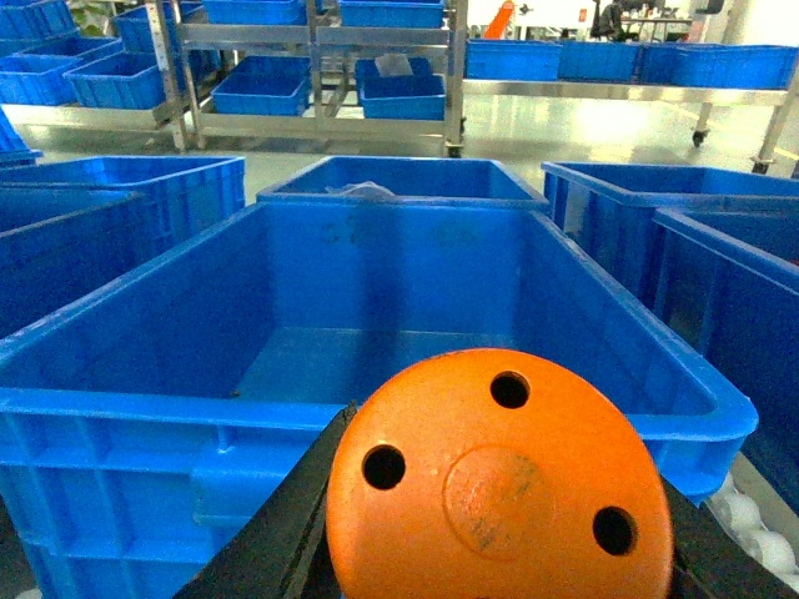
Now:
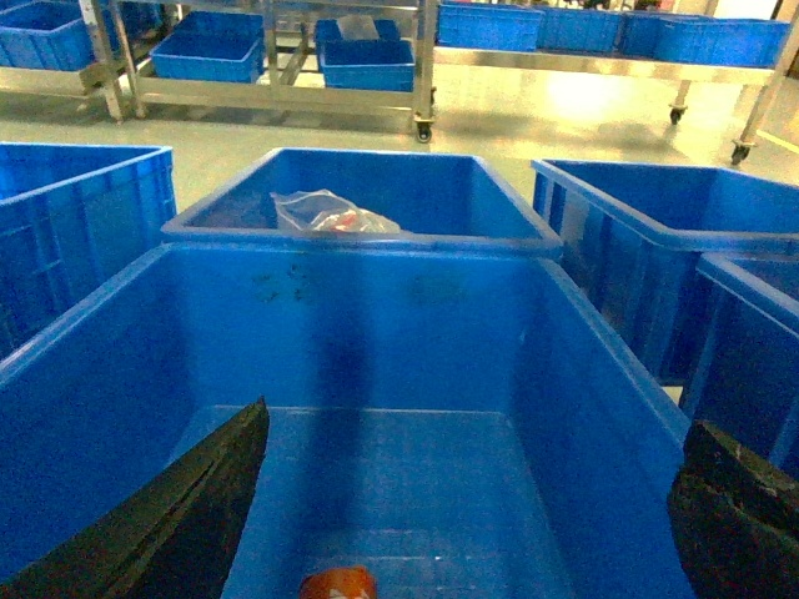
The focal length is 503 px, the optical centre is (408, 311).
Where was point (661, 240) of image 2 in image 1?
[626, 200]
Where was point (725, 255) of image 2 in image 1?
[676, 209]
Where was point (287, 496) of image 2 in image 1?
[345, 375]
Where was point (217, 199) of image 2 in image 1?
[290, 181]
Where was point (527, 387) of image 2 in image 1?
[522, 306]
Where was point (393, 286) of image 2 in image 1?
[422, 231]
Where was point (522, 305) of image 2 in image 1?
[518, 245]
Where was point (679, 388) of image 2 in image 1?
hidden
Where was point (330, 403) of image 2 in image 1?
[375, 325]
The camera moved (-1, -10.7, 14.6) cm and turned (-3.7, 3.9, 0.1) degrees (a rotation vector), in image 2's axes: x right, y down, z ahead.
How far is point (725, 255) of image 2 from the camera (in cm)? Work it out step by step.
Same point in image 1: (676, 209)
Lens distortion: small
Corrected for the turn = (676, 209) rotated by (3.7, -3.9, -0.1) degrees = (637, 178)
Disparity in x = 637 − 725 = -88 px
Pixels from centre = 637 − 408 = 229 px
Depth = (focal length × move right − pixels from centre × move ahead) ÷ disparity = (503 × (-1) − 229 × 14.6) ÷ (-88) = (-503 − 3343.4) ÷ (-88) = -3846.4 ÷ (-88) = 43.7 cm
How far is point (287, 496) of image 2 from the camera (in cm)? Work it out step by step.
Same point in image 1: (345, 375)
Lens distortion: small
Corrected for the turn = (345, 375) rotated by (3.7, -3.9, -0.1) degrees = (310, 343)
Disparity in y = 343 − 496 = -153 px
Pixels from centre = 343 − 311 = 32 px
Depth = (focal length × move down − pixels from centre × move ahead) ÷ disparity = (503 × (-10.7) − 32 × 14.6) ÷ (-153) = (-5382.1 − 467.2) ÷ (-153) = -5849.3 ÷ (-153) = 38.2 cm
